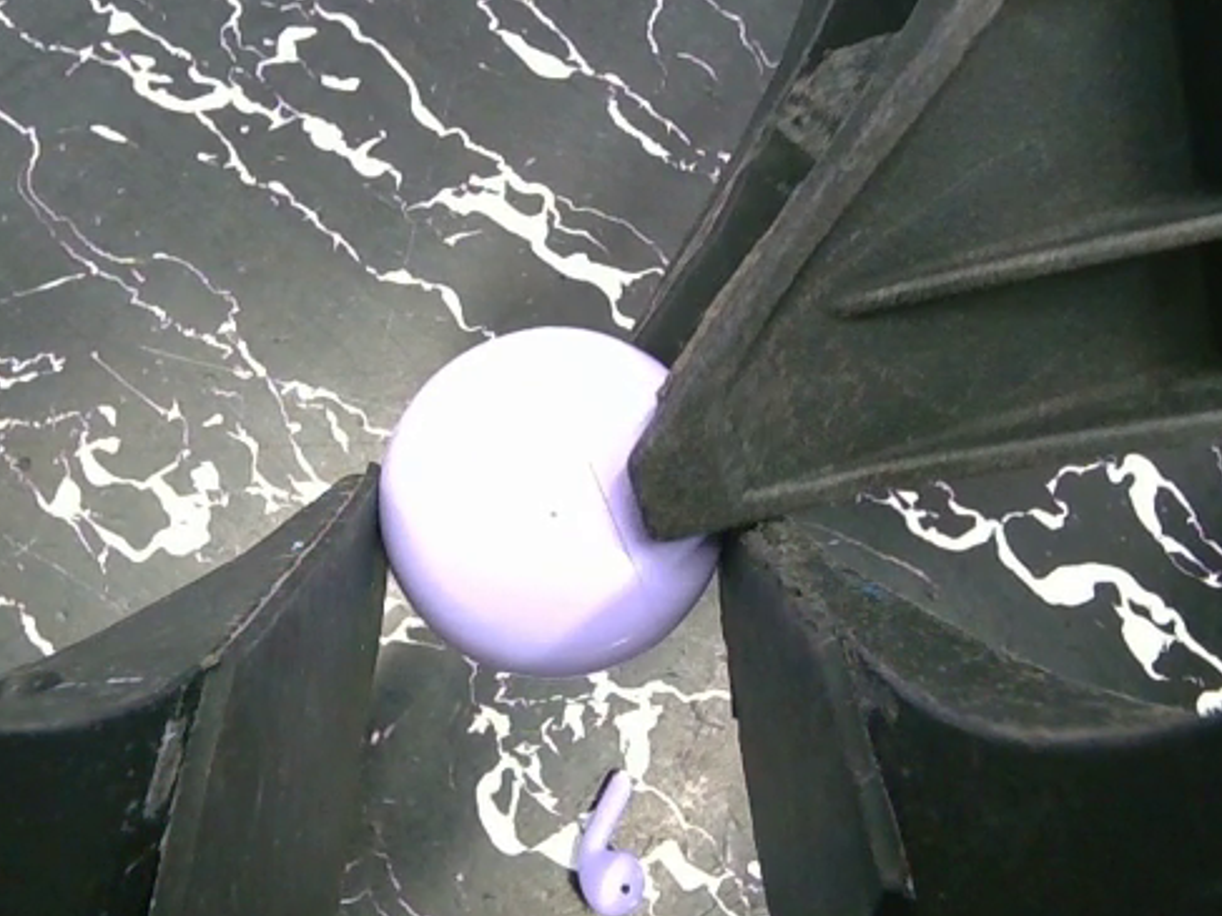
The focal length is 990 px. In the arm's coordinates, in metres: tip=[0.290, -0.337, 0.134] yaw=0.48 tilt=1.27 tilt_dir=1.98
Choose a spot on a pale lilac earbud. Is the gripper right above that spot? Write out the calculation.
Pale lilac earbud: pixel (608, 872)
Where the gripper would land: (552, 513)
Gap right in the picture: about 0.038 m
Gap up in the picture: about -0.058 m
Picture right, in the arm's axes = (cos(yaw), sin(yaw)) = (cos(0.48), sin(0.48)) = (0.887, 0.462)
Picture up, in the arm's axes = (-sin(yaw), cos(yaw)) = (-0.462, 0.887)
Move = gap right * picture right + gap up * picture up = 0.038 * (0.887, 0.462) + (-0.058) * (-0.462, 0.887) = (0.061, -0.034) m
Target = tip + move = (0.290, -0.337) + (0.061, -0.034) = (0.351, -0.371) m
Length of the move = sqrt(0.061^2 + (-0.034)^2) = 0.070 m
Lined up (within 0.02 m)? 0.070 >= 0.02, so no
